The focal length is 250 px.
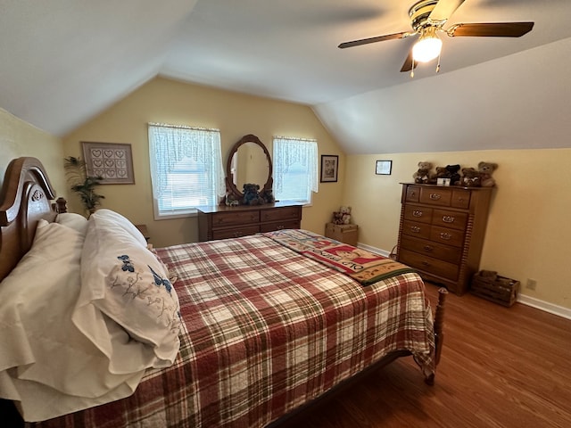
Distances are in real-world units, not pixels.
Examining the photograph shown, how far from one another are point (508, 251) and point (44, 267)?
162 inches

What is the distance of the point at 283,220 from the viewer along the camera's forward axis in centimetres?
370

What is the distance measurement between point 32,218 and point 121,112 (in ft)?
6.94

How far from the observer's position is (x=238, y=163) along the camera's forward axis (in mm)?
3705

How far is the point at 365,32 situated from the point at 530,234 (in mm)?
2840

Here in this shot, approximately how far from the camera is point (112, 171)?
2.91 m

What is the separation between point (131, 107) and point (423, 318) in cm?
354

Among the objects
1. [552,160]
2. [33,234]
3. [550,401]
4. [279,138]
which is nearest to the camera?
[33,234]

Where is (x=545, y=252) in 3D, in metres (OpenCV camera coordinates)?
(2.84, 0.42, 2.74)

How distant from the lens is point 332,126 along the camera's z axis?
4367 mm

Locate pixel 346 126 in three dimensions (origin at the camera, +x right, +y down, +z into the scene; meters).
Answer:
(1.01, -1.45, 4.15)

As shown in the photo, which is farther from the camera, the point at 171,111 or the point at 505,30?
the point at 171,111

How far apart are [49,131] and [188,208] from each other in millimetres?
1632

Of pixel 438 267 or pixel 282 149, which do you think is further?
pixel 282 149

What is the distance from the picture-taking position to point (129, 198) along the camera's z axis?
305cm

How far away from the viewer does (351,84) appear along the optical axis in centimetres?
306

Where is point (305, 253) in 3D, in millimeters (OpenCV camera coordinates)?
(163, 322, 2033)

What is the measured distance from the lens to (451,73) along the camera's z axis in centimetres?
258

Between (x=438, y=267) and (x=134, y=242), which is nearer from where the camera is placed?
(x=134, y=242)

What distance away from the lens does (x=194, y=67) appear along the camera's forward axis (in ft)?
8.64

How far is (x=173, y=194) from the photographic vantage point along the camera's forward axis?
3.33m

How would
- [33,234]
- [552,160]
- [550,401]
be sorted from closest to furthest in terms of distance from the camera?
1. [33,234]
2. [550,401]
3. [552,160]

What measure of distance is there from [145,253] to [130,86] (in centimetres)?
213
